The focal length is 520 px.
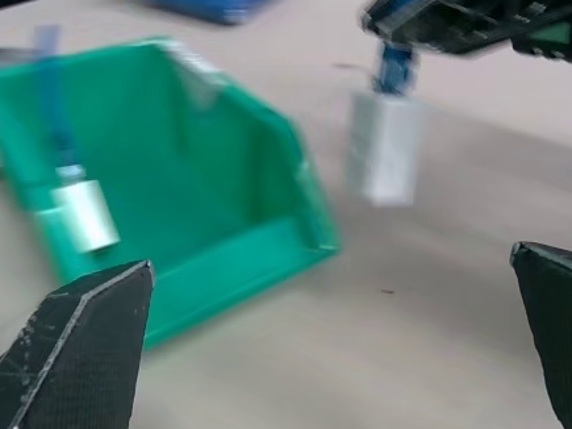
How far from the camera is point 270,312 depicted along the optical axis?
24.1cm

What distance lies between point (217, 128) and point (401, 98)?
5.87 inches

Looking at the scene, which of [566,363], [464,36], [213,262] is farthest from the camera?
[213,262]

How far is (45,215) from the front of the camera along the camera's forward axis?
20.4 cm

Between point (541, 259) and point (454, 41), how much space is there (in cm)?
7.7

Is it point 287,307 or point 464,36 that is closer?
point 464,36

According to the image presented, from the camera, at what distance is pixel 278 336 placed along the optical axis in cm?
23.0

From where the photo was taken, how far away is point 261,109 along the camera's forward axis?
0.827 ft

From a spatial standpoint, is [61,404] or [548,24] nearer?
[61,404]

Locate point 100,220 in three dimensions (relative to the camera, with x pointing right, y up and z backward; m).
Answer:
(-0.095, -0.003, -0.266)

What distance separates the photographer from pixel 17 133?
0.793ft

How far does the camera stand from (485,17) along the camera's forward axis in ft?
0.464

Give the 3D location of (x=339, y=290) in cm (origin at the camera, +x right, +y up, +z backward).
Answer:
(2.6, -3.7, -25.2)

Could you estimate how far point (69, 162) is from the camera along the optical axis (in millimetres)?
287

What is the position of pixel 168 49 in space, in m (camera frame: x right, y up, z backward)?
(-0.068, 0.096, -0.306)

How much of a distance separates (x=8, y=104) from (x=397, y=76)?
0.218m

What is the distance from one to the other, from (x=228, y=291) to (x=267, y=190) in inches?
2.25

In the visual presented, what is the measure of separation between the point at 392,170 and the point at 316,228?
0.081 metres

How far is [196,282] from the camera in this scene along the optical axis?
226 mm

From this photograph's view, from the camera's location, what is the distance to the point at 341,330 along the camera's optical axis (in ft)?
0.761

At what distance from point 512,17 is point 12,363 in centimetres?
14.5

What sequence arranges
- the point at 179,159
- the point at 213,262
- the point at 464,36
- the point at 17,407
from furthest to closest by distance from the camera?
the point at 179,159
the point at 213,262
the point at 464,36
the point at 17,407

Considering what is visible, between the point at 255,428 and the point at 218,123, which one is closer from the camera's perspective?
the point at 255,428
